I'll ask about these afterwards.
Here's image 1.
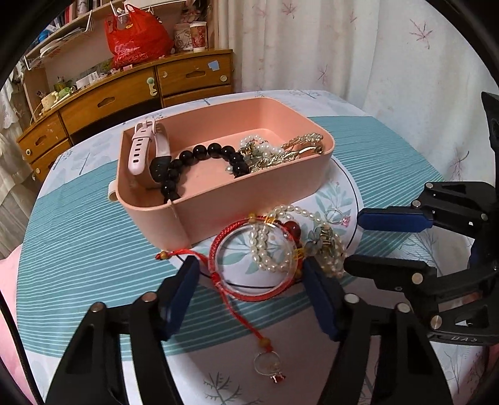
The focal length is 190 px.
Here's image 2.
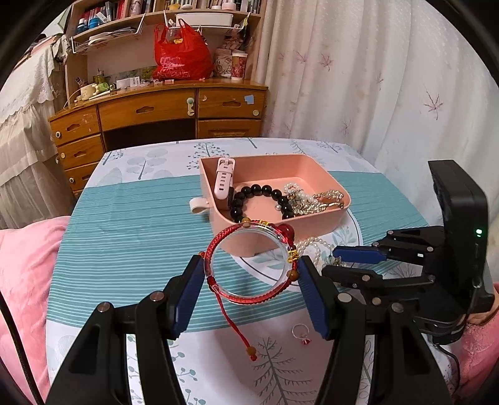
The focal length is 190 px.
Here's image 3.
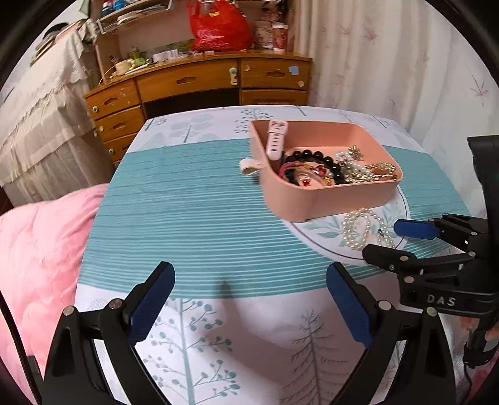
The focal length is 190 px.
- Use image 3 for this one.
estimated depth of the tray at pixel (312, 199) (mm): 165
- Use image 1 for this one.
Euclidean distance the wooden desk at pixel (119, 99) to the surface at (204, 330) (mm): 906
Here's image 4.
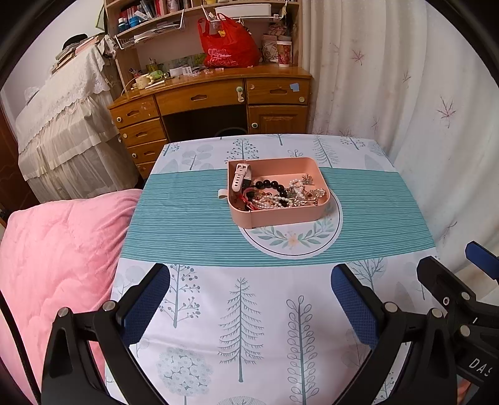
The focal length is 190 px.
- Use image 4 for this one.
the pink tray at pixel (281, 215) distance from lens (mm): 312
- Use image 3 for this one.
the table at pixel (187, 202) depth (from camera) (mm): 210
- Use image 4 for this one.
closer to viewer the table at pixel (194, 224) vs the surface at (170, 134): table at pixel (194, 224)
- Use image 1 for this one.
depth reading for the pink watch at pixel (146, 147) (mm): 132
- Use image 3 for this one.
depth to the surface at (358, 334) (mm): 63
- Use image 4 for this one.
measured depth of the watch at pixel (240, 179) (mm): 340
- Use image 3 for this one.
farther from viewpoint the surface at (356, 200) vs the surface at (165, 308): surface at (356, 200)
